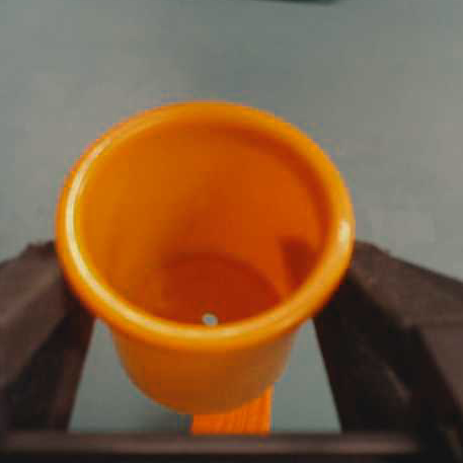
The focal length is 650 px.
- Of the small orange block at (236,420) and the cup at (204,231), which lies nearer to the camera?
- The cup
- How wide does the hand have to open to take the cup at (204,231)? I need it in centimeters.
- 4.9 centimeters
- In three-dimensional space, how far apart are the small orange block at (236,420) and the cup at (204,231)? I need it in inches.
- 2.9 inches
